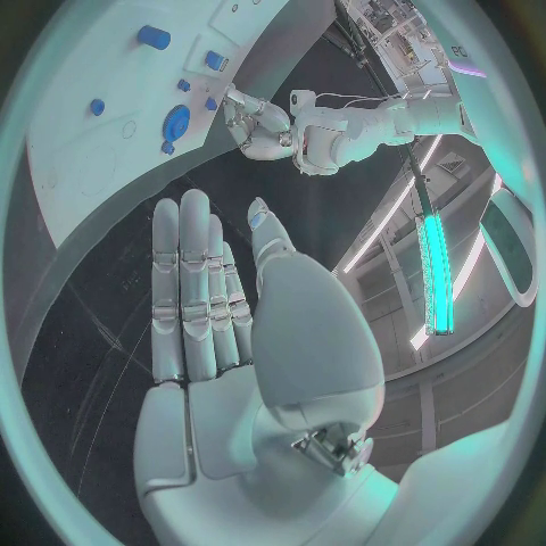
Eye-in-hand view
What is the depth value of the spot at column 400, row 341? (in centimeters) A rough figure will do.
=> Approximately 195 centimeters
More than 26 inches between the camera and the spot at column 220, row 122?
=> No
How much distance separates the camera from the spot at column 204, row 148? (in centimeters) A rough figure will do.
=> Approximately 39 centimeters
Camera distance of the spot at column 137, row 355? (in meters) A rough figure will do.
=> Approximately 0.52 meters
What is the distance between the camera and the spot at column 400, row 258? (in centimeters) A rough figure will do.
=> Approximately 219 centimeters
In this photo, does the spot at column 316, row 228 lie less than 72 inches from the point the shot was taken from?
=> Yes
